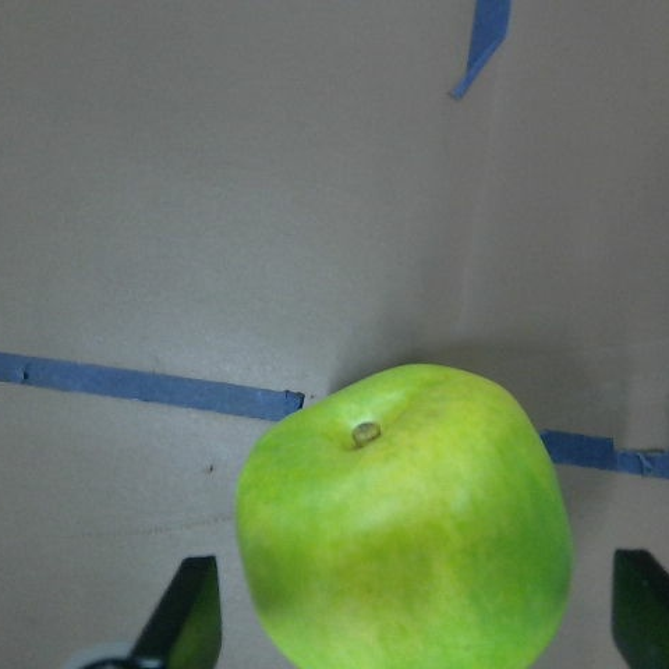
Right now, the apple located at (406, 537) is 3.9 cm from the gripper tips.
